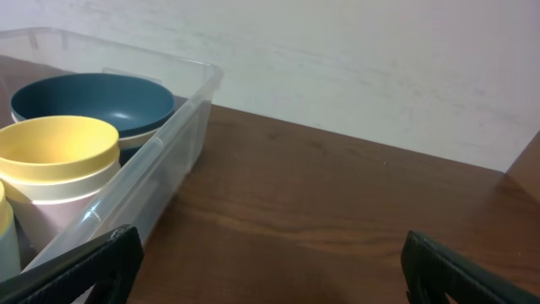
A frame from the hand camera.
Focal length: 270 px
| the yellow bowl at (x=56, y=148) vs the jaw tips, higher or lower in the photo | higher |
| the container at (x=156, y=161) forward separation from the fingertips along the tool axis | 9.6 cm |
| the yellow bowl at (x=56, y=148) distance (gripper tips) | 20.2 cm |
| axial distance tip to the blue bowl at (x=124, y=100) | 30.3 cm |
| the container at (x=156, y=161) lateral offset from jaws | 7.7 cm left |
